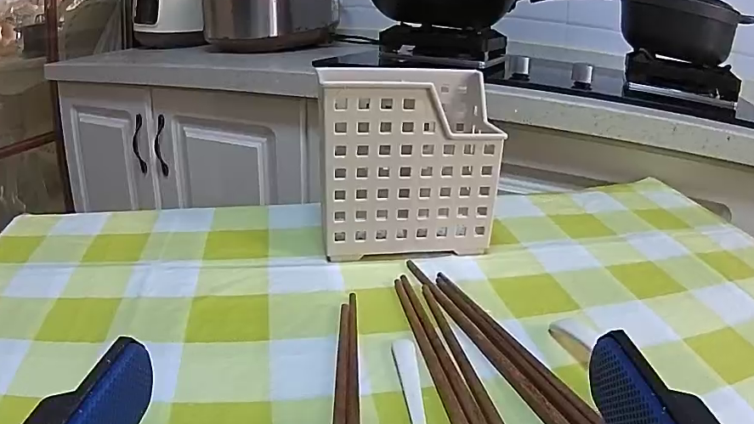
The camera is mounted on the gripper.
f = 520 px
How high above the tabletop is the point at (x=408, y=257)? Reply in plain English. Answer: Measured up from the tabletop, the point at (x=408, y=257) is at 0.0 in.
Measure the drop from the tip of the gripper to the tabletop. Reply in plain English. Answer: The tool tip's height over the tabletop is 4.9 in.
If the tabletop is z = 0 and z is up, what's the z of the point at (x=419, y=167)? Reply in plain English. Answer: Relative to the tabletop, the height of the point at (x=419, y=167) is 3.2 in.
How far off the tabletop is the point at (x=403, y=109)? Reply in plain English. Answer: Relative to the tabletop, the height of the point at (x=403, y=109) is 5.0 in.
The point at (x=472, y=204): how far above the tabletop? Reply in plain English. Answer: Relative to the tabletop, the height of the point at (x=472, y=204) is 1.9 in.
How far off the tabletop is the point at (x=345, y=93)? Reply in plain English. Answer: Measured up from the tabletop, the point at (x=345, y=93) is at 5.4 in.
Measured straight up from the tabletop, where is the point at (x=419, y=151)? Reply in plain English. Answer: Relative to the tabletop, the height of the point at (x=419, y=151) is 3.7 in.
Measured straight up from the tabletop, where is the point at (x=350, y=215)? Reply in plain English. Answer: Measured up from the tabletop, the point at (x=350, y=215) is at 1.7 in.
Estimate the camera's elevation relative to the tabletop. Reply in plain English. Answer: The camera is 8.0 in above the tabletop.
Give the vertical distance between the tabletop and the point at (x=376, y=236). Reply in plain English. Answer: Relative to the tabletop, the height of the point at (x=376, y=236) is 0.8 in.
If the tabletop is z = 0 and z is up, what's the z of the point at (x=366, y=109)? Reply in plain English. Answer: The point at (x=366, y=109) is 5.0 in above the tabletop.
